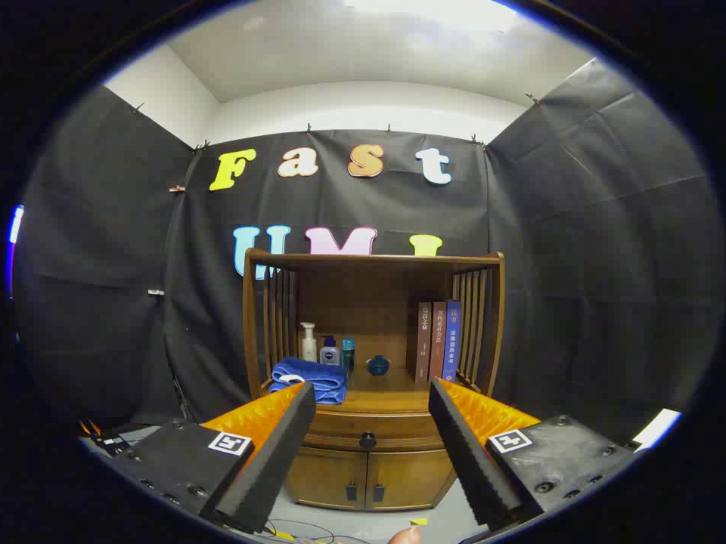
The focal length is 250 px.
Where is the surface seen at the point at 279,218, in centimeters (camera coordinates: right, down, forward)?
(-43.8, -32.2, 122.1)

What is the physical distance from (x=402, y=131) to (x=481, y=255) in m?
1.030

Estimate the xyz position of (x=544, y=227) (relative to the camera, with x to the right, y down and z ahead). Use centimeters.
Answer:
(80.0, -23.7, 86.5)

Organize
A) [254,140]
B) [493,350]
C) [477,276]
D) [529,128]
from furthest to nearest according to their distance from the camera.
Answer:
[254,140] > [529,128] > [477,276] > [493,350]

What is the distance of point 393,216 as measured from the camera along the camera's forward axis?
4.044 feet

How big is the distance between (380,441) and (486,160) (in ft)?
5.577

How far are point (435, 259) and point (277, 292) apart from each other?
1.382ft

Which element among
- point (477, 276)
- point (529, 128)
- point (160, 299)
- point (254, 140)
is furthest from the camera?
point (254, 140)

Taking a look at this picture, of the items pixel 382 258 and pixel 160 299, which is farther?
pixel 160 299

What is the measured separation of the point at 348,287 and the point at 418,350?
1.096 feet

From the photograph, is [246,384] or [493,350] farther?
[246,384]

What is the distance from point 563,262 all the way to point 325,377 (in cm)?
97.3

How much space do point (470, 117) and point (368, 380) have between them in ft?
6.637

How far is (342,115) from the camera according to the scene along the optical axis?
1389 millimetres

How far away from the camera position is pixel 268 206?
1229 millimetres

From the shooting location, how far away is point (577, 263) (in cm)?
67.3

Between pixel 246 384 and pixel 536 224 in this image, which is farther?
pixel 246 384

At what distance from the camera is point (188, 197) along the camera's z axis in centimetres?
120.0

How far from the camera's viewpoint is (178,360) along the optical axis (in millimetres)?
1025

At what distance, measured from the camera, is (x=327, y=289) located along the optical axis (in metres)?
0.825

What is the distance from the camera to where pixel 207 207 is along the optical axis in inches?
47.50

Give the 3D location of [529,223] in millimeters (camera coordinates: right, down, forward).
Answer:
(788, -277, 965)

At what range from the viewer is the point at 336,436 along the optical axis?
46.0cm
